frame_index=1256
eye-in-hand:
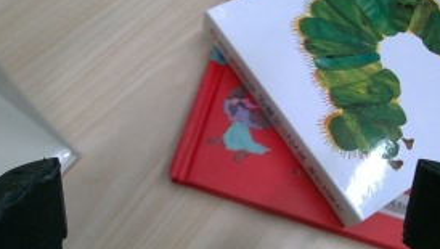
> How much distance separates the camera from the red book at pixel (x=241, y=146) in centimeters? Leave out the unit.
17
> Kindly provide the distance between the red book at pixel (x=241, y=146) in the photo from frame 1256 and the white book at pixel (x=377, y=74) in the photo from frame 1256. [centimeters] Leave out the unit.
8
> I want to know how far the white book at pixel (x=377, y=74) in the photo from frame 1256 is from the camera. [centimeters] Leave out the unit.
18
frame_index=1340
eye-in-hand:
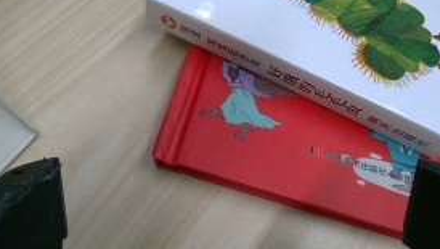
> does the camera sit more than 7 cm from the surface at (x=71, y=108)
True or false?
true
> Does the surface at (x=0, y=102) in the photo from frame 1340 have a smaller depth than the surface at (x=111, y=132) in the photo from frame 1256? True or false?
true
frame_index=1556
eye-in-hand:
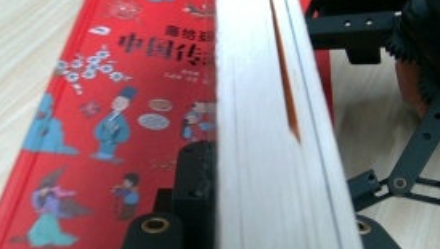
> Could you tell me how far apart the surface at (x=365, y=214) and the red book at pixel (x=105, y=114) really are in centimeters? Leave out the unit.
16
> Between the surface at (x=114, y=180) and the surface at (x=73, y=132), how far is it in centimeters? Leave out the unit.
4
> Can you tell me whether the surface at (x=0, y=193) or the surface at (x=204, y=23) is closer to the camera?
surface at (x=0, y=193)
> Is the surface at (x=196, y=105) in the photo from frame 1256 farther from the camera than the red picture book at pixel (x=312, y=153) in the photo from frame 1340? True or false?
true
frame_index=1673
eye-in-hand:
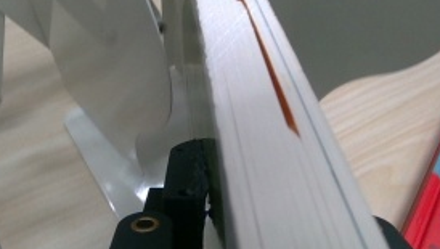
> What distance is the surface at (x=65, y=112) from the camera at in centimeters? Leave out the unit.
22
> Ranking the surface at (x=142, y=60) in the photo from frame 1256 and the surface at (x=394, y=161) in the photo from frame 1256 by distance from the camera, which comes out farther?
surface at (x=142, y=60) in the photo from frame 1256
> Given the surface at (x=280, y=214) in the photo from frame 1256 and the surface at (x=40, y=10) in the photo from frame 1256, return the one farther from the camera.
surface at (x=40, y=10) in the photo from frame 1256
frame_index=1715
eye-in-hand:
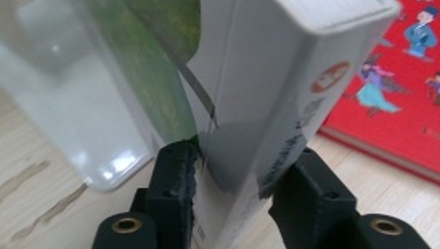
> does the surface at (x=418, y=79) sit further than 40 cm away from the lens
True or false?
false
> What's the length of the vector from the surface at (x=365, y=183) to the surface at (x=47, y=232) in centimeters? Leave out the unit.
15
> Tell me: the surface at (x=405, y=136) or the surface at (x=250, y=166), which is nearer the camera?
surface at (x=250, y=166)
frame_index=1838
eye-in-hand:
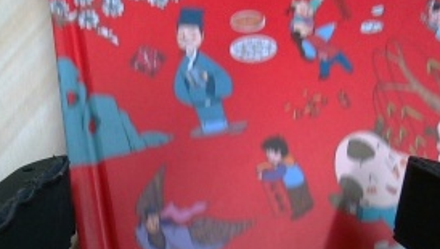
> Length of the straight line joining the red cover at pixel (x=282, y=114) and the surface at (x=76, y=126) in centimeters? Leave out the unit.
6
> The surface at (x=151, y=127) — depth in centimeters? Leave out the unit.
10
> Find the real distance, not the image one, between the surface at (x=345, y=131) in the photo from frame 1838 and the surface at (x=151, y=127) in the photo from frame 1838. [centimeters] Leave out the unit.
6
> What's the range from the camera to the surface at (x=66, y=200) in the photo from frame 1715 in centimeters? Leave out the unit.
16
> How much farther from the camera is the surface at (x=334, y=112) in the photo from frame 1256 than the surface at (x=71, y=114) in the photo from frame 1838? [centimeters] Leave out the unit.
7
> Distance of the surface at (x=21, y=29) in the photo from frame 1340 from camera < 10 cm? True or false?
false
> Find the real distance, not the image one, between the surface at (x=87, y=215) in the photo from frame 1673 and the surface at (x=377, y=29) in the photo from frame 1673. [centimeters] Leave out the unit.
16
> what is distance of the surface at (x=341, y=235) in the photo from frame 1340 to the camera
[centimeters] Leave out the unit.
13
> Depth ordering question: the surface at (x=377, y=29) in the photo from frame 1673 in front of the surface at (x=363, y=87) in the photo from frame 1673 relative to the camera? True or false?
true
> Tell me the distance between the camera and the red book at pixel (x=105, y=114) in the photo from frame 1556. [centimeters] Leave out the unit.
20
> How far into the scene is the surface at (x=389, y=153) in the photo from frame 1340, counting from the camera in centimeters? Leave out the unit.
14
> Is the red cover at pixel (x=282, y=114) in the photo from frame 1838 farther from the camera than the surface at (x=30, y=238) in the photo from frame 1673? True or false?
false
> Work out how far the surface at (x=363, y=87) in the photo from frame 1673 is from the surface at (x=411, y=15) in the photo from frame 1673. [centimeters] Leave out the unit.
17
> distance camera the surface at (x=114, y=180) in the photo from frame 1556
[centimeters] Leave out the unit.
18
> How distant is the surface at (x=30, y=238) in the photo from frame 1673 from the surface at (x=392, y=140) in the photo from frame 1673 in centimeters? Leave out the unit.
23
